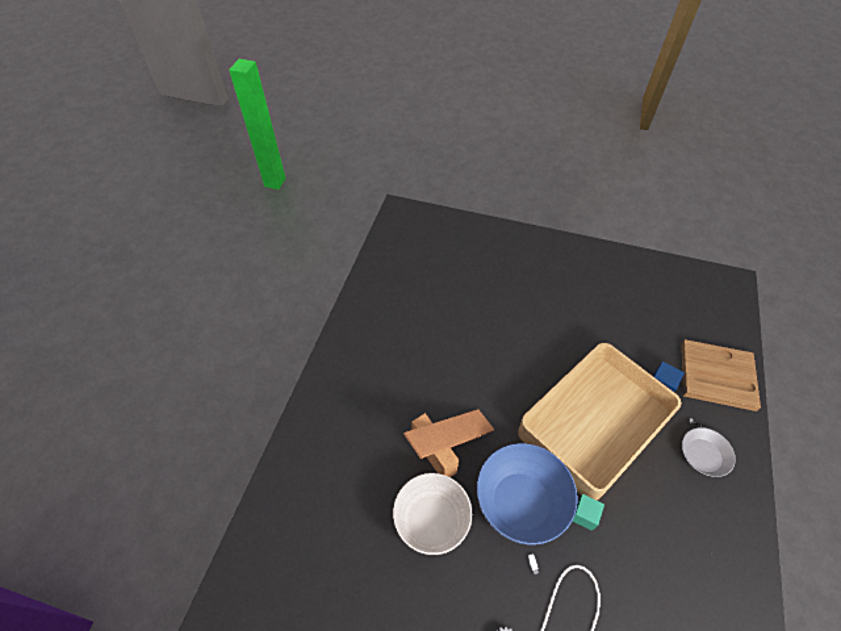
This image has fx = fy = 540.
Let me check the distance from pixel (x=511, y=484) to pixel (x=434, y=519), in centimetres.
16.0
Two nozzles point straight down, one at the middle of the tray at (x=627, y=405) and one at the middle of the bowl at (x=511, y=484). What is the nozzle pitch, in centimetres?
22.9
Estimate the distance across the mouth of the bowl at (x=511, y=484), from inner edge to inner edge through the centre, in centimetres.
17.2
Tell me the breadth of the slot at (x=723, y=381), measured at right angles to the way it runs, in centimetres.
2.5
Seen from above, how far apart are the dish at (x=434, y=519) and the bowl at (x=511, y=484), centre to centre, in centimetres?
17.0
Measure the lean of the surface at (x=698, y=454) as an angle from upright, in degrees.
90
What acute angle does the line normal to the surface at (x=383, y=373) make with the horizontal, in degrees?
90
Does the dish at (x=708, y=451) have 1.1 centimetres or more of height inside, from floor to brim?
Yes
